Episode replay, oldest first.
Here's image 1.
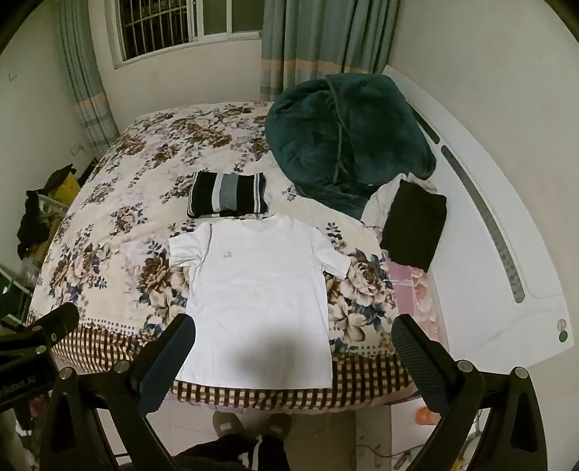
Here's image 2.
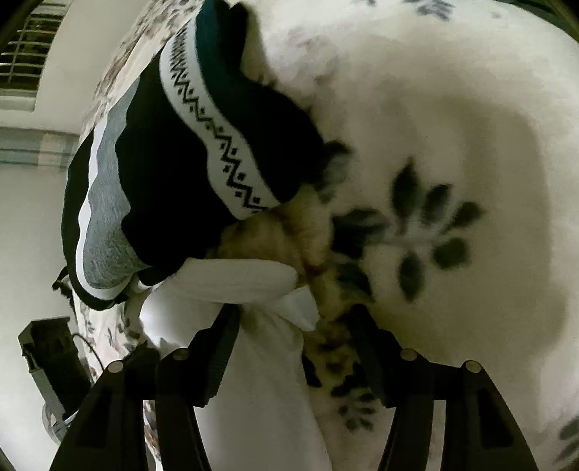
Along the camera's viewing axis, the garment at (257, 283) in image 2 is eleven centimetres out.
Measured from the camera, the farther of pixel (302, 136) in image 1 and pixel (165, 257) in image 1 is pixel (302, 136) in image 1.
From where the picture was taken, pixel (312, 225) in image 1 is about one hundred two centimetres away.
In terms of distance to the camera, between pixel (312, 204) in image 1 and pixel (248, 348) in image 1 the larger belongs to pixel (312, 204) in image 1.
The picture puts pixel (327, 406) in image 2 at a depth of eleven centimetres.
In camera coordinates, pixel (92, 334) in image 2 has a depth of thirty-one centimetres.
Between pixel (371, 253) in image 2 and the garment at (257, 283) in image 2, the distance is six centimetres.
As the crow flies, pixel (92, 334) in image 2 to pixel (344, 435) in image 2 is forty-eight centimetres.
